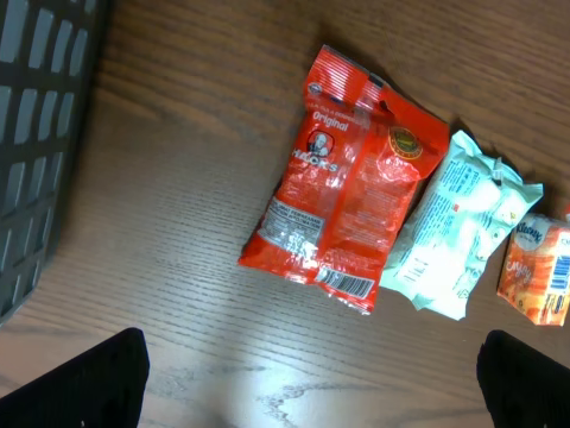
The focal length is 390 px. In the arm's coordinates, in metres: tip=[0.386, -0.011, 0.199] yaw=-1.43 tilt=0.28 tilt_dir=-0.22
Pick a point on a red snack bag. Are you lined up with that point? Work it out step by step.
Red snack bag: at (372, 142)
Where the gripper would land: (282, 214)
Error right in the image: about 0.059 m
Error up in the image: about 0.049 m
Image right, in the arm's axes = (cos(yaw), sin(yaw)) = (cos(-1.43), sin(-1.43)) = (0.140, -0.990)
Image up, in the arm's axes = (-sin(yaw), cos(yaw)) = (0.990, 0.140)
Move = error right * image right + error up * image up = 0.059 * (0.140, -0.990) + 0.049 * (0.990, 0.140) = (0.057, -0.052) m
Target = tip + move = (0.386, -0.011) + (0.057, -0.052) = (0.443, -0.063) m
Distance to move = sqrt(0.057^2 + (-0.052)^2) = 0.077 m
Lined up (within 0.02 m)? 0.077 >= 0.02, so no
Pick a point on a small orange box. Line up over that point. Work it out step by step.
Small orange box: at (549, 243)
Where the gripper would land: (282, 214)
Error right in the image: about 0.186 m
Error up in the image: about -0.019 m
Image right, in the arm's axes = (cos(yaw), sin(yaw)) = (cos(-1.43), sin(-1.43)) = (0.140, -0.990)
Image up, in the arm's axes = (-sin(yaw), cos(yaw)) = (0.990, 0.140)
Move = error right * image right + error up * image up = 0.186 * (0.140, -0.990) + (-0.019) * (0.990, 0.140) = (0.007, -0.187) m
Target = tip + move = (0.386, -0.011) + (0.007, -0.187) = (0.393, -0.198) m
Distance to move = sqrt(0.007^2 + (-0.187)^2) = 0.187 m
Lined up already (within 0.02 m)? 0.187 >= 0.02, so no
